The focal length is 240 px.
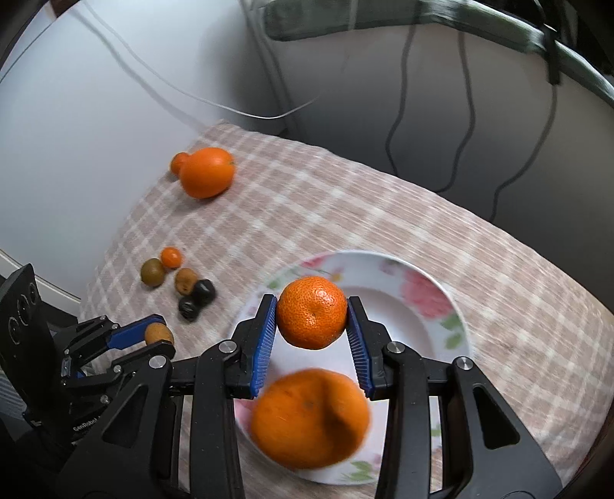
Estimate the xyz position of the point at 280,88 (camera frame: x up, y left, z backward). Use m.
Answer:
(0.338, 0.062, -0.435)

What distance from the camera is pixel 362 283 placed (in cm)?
17.5

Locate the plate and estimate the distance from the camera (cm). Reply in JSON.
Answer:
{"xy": [418, 303], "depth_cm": 15.5}

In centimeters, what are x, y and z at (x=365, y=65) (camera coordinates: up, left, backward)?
(26.0, -8.2, -26.8)

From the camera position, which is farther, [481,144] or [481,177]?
[481,177]

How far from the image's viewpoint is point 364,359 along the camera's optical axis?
0.247ft

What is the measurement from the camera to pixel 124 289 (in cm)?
25.2

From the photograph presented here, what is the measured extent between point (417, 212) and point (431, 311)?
0.107m

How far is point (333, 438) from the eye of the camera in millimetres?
92

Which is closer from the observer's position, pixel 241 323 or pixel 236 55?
pixel 241 323

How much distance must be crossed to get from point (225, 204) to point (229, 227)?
3.8 centimetres

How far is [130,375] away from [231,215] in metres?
0.205

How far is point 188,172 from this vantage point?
25.5 centimetres

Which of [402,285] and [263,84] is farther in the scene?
[263,84]

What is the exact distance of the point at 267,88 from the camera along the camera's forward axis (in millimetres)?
438

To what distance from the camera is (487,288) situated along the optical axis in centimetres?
16.6

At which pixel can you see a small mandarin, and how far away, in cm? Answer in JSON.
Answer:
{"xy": [312, 311], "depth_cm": 10.4}

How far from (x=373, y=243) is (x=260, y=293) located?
4.33 inches

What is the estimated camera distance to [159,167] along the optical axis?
0.352 meters
